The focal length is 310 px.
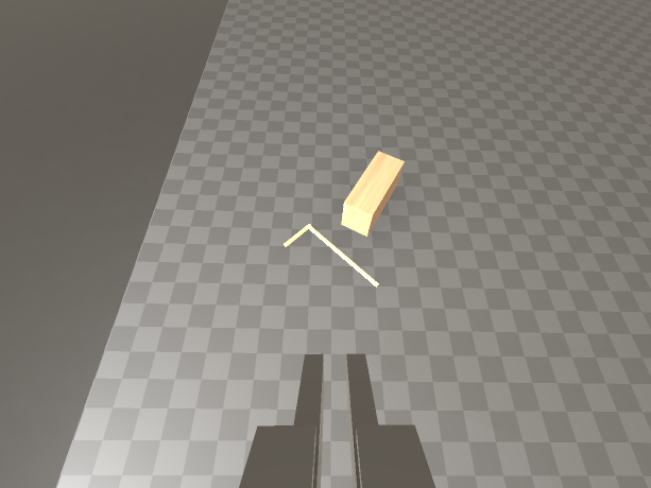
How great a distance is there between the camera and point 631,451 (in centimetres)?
17.0

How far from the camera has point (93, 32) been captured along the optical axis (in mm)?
1737

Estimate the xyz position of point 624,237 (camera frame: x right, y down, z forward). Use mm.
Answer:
(239, -5, 244)

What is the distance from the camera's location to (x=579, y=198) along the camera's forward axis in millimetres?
262

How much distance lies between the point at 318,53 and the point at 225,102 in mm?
131

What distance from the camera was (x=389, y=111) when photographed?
314mm

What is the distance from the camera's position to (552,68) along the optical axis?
362 mm

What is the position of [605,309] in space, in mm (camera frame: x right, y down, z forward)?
(195, 46, 212)

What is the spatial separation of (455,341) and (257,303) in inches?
5.21

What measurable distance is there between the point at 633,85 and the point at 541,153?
0.18 m

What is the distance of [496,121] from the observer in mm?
311

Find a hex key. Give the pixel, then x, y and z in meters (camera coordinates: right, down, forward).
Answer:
(335, 248), at (0.007, 0.004, 0.229)

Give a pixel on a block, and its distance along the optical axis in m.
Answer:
(372, 193), 0.224 m

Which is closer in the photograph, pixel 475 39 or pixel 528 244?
pixel 528 244

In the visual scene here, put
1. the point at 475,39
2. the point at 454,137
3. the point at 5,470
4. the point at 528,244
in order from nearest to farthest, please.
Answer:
the point at 528,244 → the point at 454,137 → the point at 475,39 → the point at 5,470

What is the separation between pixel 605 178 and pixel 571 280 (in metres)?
0.12

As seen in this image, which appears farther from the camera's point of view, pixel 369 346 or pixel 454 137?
pixel 454 137

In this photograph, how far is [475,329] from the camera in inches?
8.00

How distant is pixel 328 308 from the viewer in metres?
0.21
